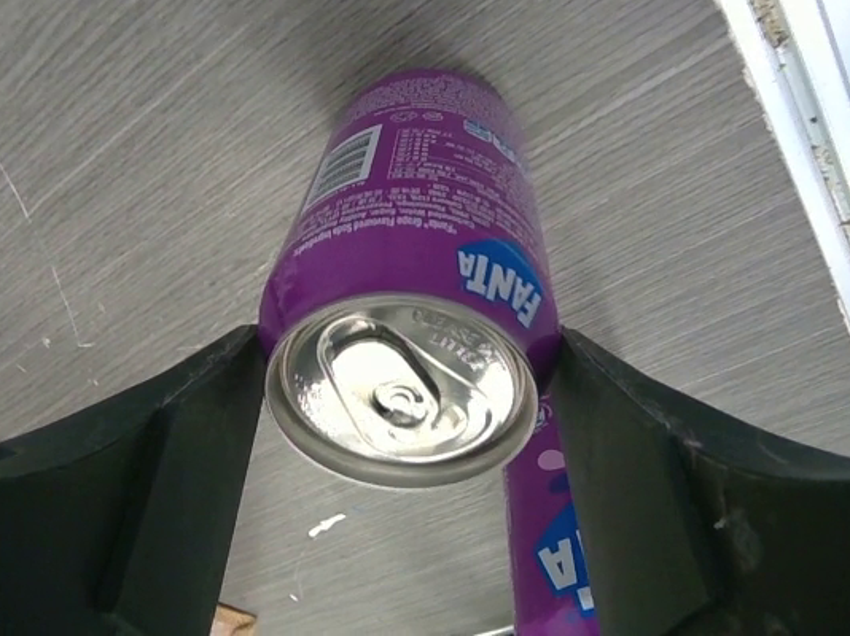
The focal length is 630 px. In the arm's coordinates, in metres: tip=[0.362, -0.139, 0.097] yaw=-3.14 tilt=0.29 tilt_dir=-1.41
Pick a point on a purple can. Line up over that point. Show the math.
Purple can: pixel (554, 604)
Going straight down, the gripper lands at: (404, 336)
Offset right in the image ~ 0.048 m
Offset up in the image ~ -0.107 m
Image right, in the arm's axes = (cos(yaw), sin(yaw)) = (cos(-3.14), sin(-3.14)) = (-1.000, -0.002)
Image up, in the arm's axes = (-sin(yaw), cos(yaw)) = (0.002, -1.000)
Move = offset right * image right + offset up * image up = 0.048 * (-1.000, -0.002) + (-0.107) * (0.002, -1.000) = (-0.048, 0.107) m
Target = tip + move = (0.362, -0.139) + (-0.048, 0.107) = (0.314, -0.032) m
Distance to move = sqrt((-0.048)**2 + 0.107**2) = 0.117 m
Already lined up (within 0.02 m)? 0.117 >= 0.02, so no
